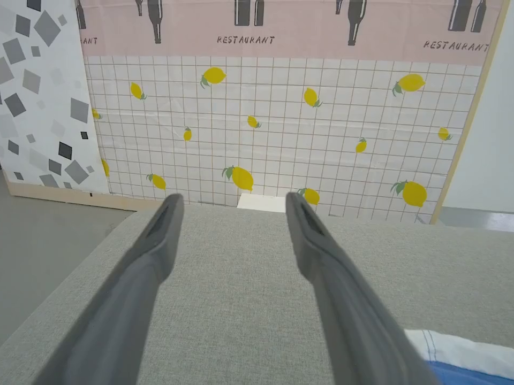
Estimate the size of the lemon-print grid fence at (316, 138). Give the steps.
True size ≈ 123.8 cm
Edges: (97, 129), (457, 144)
Size in the image = √((457 - 97)² + (144 - 129)²) = 360 px
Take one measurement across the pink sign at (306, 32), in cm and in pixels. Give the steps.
True size ≈ 123.7 cm
Edges: (80, 32), (492, 32)
Size in the image = 492 - 80 = 412 px
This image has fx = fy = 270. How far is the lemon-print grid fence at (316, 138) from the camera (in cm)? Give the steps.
Depth = focal length × true size / size in the image = 270 × 123.8 / 360 = 92.8 cm
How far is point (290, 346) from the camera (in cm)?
23.6
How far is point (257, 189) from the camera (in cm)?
99.6
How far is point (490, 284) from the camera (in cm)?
29.4
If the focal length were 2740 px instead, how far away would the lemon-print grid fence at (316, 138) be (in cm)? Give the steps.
Depth = focal length × true size / size in the image = 2740 × 123.8 / 360 = 942.3 cm
